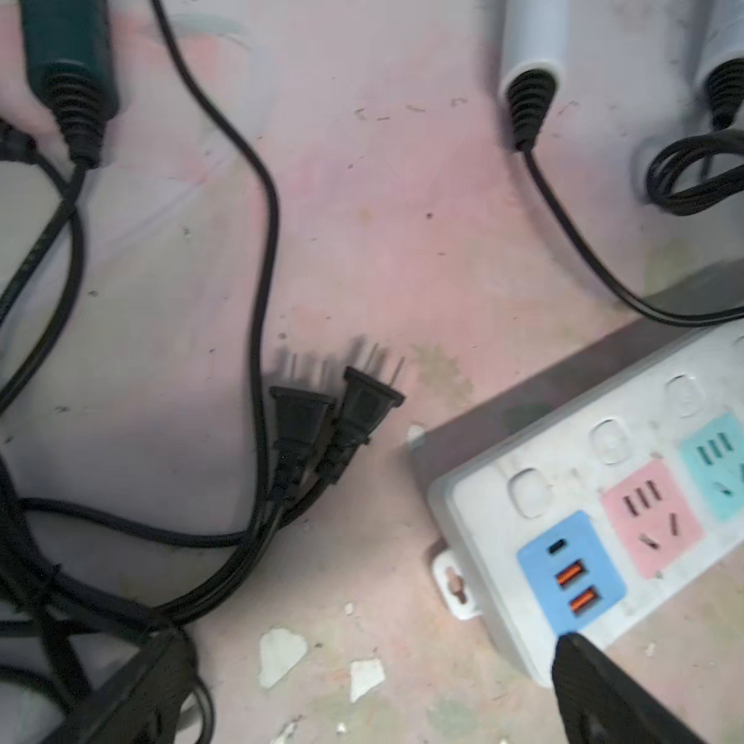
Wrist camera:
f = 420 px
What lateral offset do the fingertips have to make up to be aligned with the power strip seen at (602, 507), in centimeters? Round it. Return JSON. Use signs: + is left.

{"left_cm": -9}

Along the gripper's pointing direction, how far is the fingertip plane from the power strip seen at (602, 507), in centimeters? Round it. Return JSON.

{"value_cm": 6}

